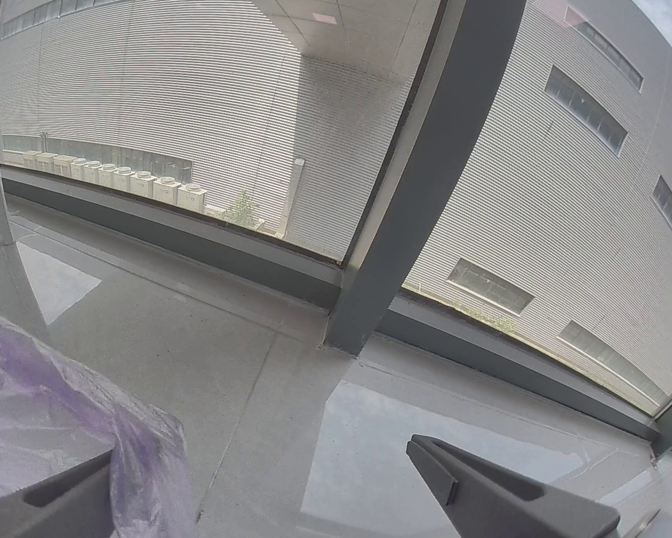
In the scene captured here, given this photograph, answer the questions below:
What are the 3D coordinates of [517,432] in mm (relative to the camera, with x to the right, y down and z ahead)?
(370, 295, 429)

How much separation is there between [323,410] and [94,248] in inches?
21.54

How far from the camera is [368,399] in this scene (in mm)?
382

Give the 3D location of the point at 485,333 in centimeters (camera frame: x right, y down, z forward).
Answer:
(33.5, 13.2, 56.4)

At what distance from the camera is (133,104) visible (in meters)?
0.436

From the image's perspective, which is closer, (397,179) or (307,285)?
(397,179)

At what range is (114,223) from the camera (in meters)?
0.475

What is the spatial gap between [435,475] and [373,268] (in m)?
0.312

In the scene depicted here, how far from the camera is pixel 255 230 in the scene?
21.69 inches

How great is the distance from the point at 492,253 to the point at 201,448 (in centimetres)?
58.1

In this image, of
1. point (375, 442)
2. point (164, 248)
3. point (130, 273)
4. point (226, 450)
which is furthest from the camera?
point (164, 248)

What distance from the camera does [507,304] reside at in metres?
0.556

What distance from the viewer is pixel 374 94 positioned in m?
0.419

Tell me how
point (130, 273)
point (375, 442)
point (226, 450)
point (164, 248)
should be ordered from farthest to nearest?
point (164, 248), point (130, 273), point (375, 442), point (226, 450)

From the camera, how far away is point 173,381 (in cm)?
28.4

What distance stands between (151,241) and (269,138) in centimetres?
32.1

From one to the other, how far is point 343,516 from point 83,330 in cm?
43.0

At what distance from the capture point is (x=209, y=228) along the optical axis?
51.6 cm

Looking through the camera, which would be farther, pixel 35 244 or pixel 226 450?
pixel 35 244

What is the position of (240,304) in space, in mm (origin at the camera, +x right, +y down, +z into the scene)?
(-168, 60, 453)

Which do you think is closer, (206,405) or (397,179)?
(206,405)

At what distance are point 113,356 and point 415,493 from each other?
444 mm

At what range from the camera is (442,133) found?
0.292 meters
